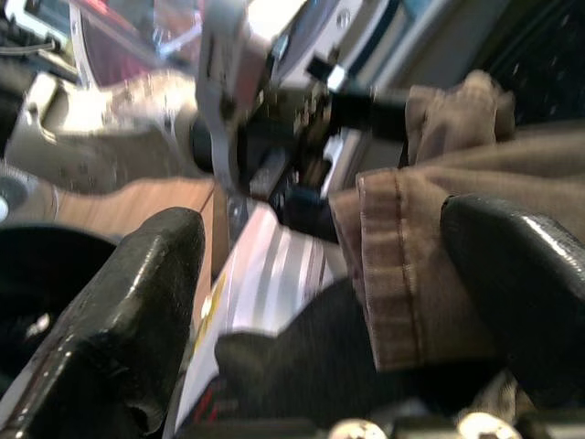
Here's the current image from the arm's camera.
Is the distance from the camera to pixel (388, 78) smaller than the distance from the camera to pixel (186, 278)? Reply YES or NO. NO
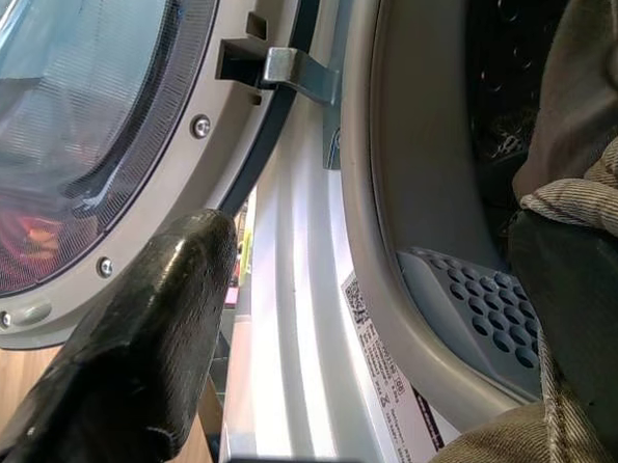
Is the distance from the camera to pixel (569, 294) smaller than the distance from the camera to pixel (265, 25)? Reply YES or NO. YES
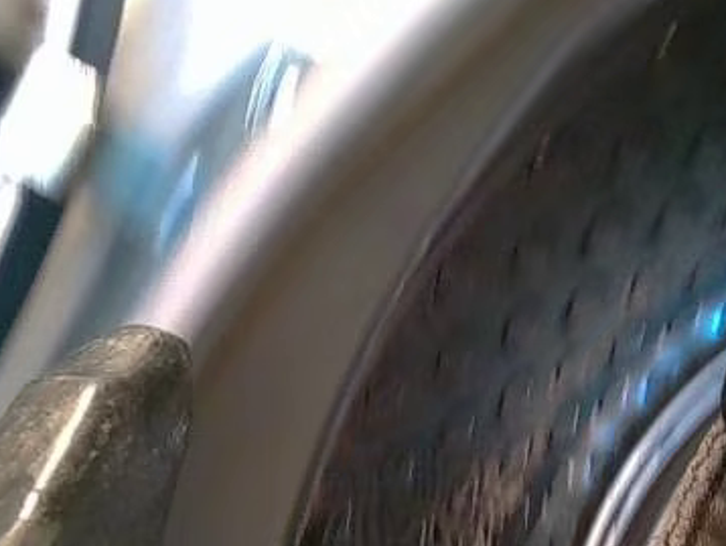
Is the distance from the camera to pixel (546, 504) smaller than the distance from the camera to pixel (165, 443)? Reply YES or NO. NO
